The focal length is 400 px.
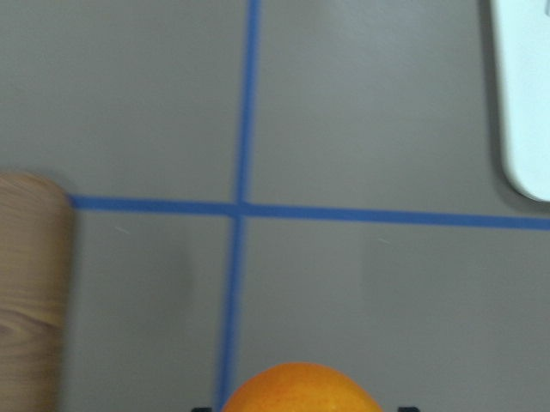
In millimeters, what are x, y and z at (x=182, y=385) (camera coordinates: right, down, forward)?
(-62, 119, 267)

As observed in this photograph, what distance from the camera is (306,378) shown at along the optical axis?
15.0cm

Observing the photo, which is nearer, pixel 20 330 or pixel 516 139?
pixel 20 330

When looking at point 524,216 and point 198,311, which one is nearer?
point 198,311

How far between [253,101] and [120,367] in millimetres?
213

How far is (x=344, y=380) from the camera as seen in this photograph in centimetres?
15.5

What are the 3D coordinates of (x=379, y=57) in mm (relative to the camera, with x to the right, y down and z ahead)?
(88, -128, 338)

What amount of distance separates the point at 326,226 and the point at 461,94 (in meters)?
0.169

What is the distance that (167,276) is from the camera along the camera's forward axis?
0.279 m

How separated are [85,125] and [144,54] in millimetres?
72

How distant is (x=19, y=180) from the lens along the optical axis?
0.275 metres

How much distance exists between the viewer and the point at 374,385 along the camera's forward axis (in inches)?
11.23

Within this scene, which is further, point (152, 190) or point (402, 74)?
point (402, 74)

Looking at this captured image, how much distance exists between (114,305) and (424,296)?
224mm

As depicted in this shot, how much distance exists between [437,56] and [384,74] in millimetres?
54

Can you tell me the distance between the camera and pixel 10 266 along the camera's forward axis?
259mm

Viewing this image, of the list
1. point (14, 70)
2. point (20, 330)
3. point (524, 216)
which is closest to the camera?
point (20, 330)

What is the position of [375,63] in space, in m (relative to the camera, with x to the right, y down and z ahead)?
(0.084, -0.123, 0.337)

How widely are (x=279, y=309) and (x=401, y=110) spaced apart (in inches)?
7.48

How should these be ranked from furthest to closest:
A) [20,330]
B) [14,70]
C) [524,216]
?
[524,216], [14,70], [20,330]

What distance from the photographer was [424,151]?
32.7 cm

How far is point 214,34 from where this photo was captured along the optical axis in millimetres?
320

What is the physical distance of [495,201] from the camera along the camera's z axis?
0.328 m
